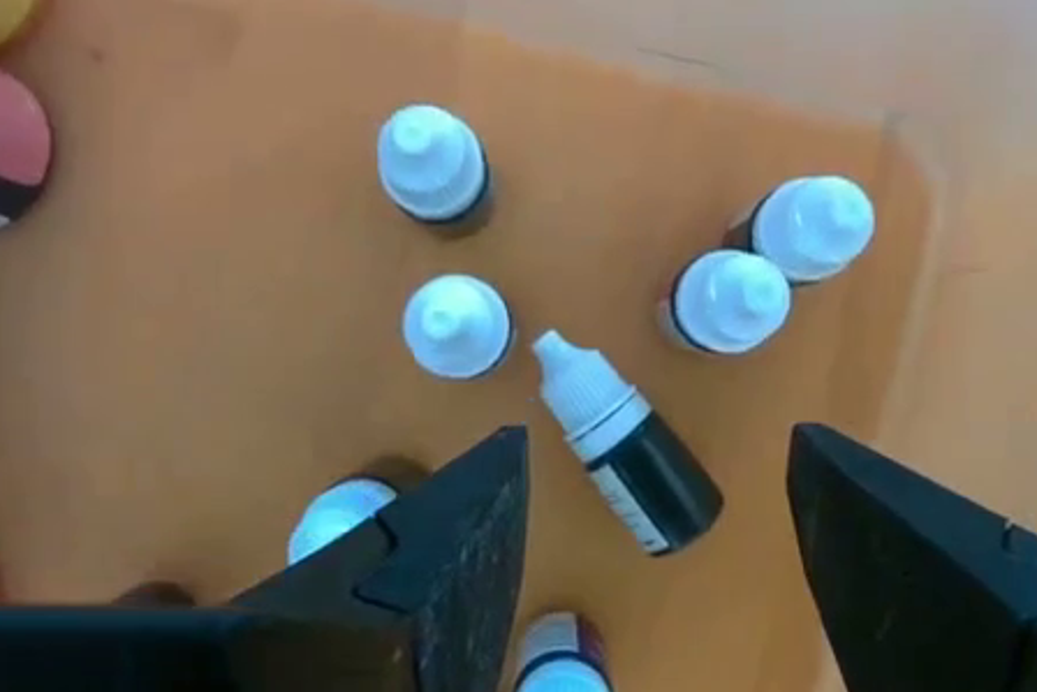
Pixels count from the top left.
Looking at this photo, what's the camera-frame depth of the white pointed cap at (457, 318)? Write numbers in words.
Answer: twelve centimetres
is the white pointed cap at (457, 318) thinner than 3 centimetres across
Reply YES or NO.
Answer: YES
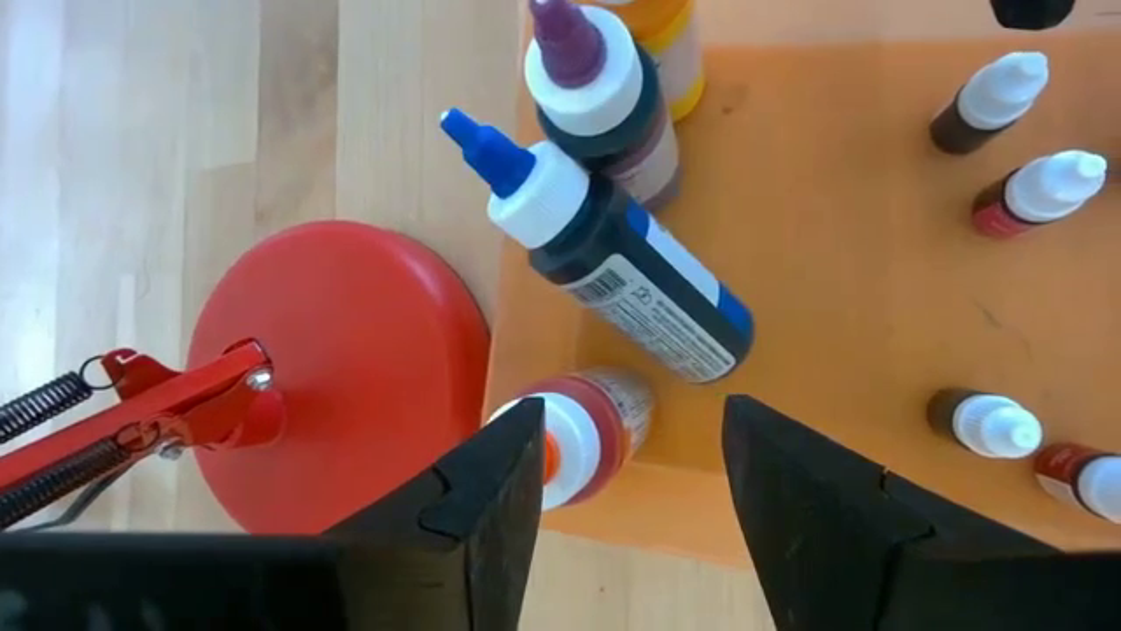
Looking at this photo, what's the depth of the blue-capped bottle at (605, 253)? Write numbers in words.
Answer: fifteen centimetres
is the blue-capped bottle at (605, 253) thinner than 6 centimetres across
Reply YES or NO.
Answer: YES
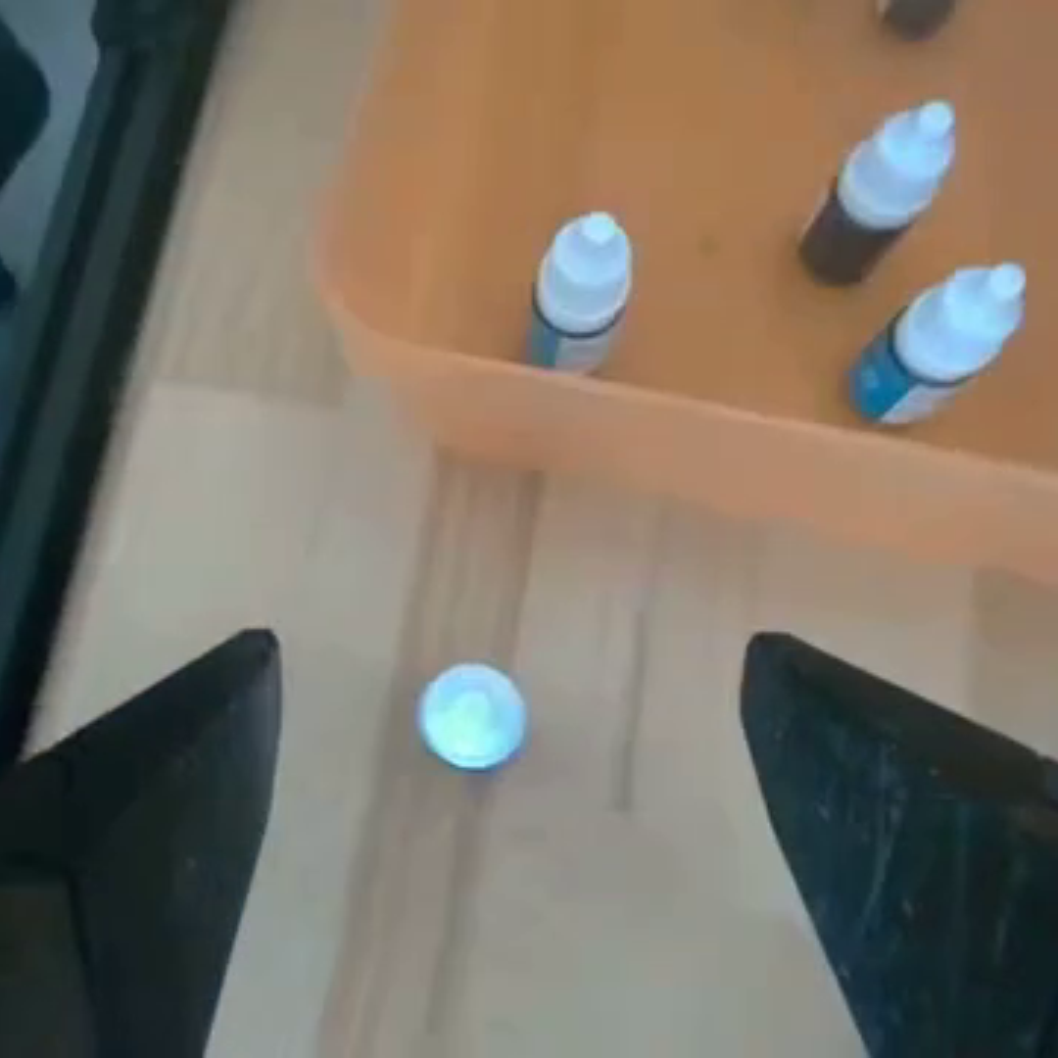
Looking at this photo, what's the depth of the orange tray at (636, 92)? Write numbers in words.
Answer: twenty-three centimetres
